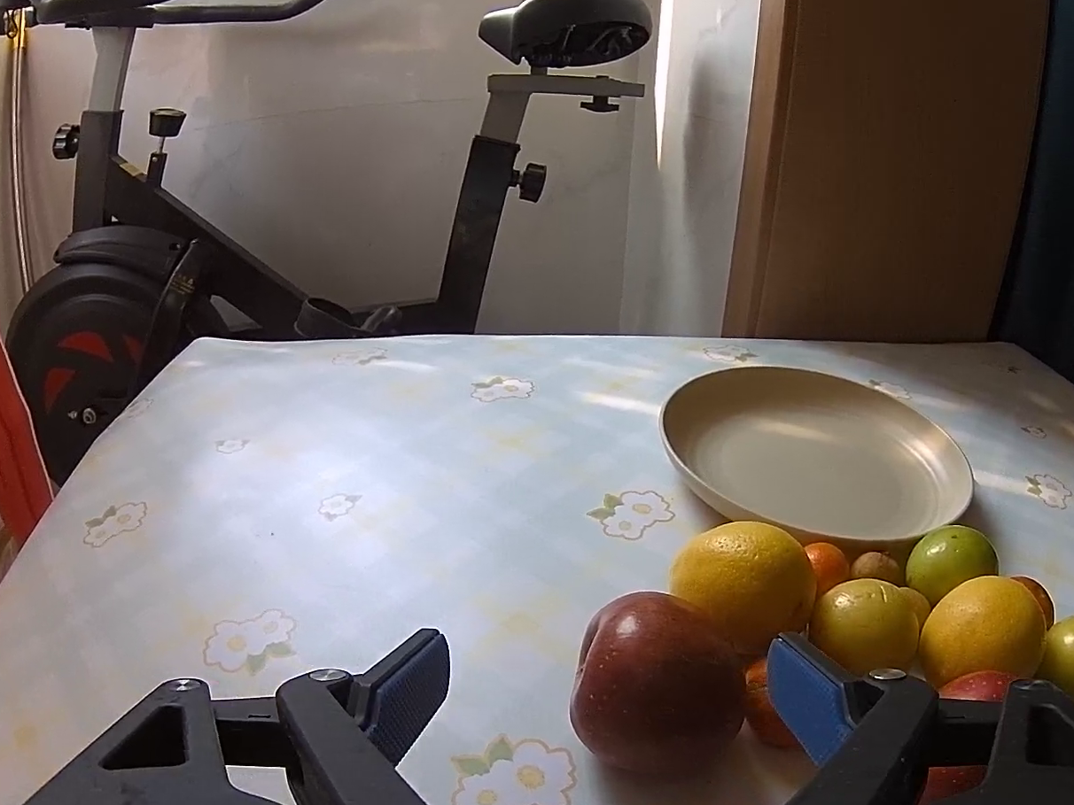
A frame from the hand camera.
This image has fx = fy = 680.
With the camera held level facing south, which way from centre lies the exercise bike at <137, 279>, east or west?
east
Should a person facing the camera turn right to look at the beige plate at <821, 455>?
no
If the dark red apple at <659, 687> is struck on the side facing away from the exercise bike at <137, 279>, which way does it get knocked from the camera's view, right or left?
left
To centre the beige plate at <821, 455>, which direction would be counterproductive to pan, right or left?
left
